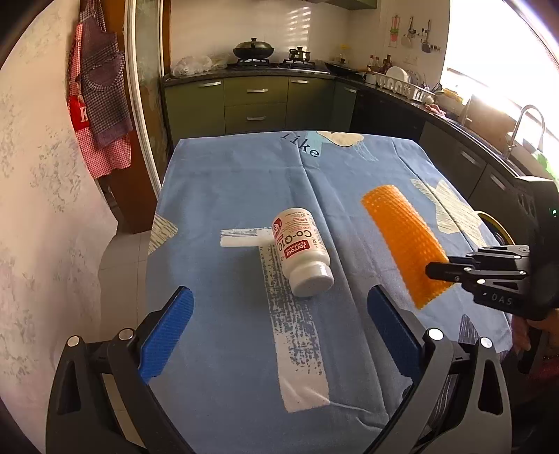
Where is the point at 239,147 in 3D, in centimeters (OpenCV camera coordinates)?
(-7.2, -15.9, 38.8)

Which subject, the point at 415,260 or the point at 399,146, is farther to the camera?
the point at 399,146

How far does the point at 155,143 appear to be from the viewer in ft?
3.103

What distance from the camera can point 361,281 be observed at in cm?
21.9

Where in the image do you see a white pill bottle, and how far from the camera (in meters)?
[303, 252], 0.186 meters

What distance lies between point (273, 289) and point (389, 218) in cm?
14.4

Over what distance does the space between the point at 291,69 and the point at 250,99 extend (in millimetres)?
398

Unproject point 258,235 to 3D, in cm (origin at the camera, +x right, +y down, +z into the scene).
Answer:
(-2.3, 0.6, 25.8)

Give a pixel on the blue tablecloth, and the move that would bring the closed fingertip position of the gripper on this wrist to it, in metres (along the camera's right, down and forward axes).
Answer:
(217, 196), offset (-0.087, -0.085, 0.171)

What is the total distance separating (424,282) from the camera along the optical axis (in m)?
0.178

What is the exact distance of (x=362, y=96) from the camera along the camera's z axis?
116.3cm

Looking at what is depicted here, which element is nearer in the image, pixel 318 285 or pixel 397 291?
pixel 318 285

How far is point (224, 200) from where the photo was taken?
0.297 meters

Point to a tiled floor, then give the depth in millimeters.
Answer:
[119, 265], 933 millimeters

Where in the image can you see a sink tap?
(515,131)

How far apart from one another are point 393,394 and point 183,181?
394 mm

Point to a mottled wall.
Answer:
(42,175)

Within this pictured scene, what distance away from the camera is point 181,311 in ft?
0.319

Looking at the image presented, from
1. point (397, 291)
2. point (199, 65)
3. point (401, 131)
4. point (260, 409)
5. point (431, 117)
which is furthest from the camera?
point (199, 65)

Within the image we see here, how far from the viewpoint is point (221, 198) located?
29.9cm

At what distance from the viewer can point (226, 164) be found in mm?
354

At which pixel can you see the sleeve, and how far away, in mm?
[402, 238], 197 mm

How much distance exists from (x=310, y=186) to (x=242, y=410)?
306 millimetres
